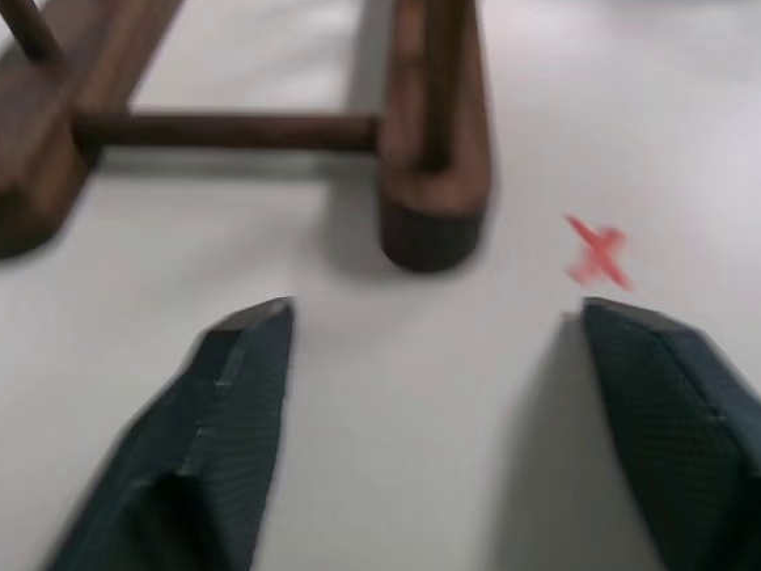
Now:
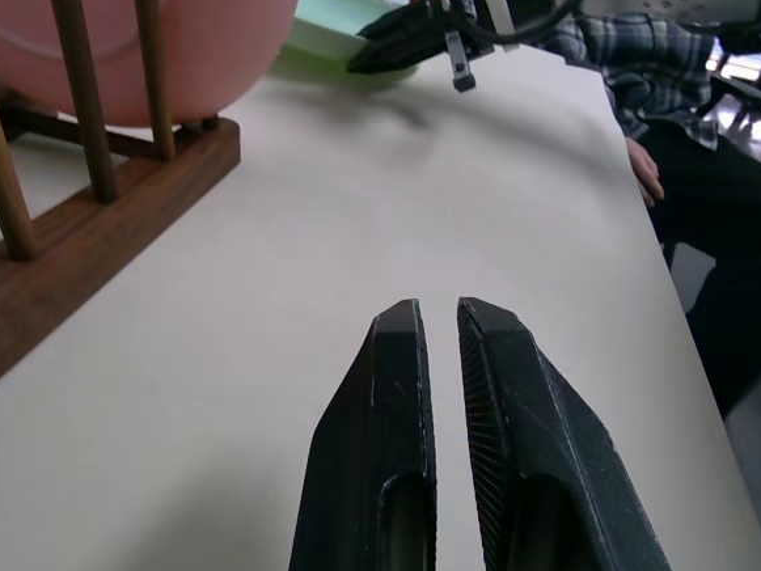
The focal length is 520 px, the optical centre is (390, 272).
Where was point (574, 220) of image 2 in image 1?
out of view
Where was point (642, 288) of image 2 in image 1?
out of view
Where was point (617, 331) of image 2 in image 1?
out of view
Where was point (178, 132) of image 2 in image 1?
out of view
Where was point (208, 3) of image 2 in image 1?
out of view
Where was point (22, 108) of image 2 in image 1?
out of view
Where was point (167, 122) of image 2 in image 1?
out of view
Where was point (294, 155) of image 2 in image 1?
out of view
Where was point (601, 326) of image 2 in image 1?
out of view
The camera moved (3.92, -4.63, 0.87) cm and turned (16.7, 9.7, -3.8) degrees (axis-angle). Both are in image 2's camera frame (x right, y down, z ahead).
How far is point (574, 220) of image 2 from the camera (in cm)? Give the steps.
Match in image 1: out of view, so can't triangulate
Depth ≈ 28.2 cm
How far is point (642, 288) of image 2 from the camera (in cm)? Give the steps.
Match in image 1: out of view, so can't triangulate
Depth ≈ 24.4 cm
